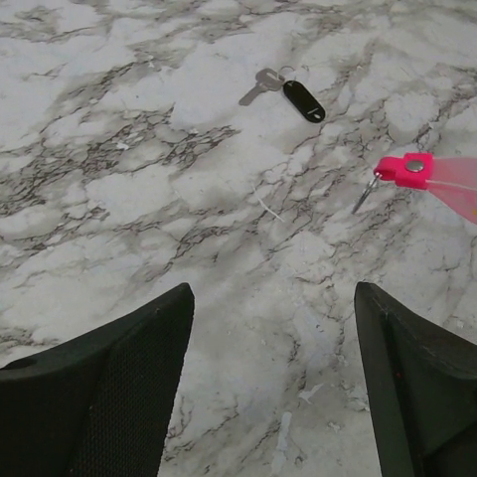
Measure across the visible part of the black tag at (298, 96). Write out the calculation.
Real size ≈ 4.8 cm
Opposite edges: (286, 82), (321, 121)
Apparent size = √((321 − 286)² + (121 − 82)²) = 52 px
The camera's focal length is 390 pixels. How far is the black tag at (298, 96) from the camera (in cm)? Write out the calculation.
Depth = focal length × real size ÷ apparent size = 390 × 4.8 ÷ 52 = 36.0 cm
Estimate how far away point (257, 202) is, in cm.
29.8
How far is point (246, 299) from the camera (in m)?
0.267
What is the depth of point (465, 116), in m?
0.393
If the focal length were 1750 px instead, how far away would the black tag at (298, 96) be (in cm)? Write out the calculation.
Depth = focal length × real size ÷ apparent size = 1750 × 4.8 ÷ 52 = 161.5 cm
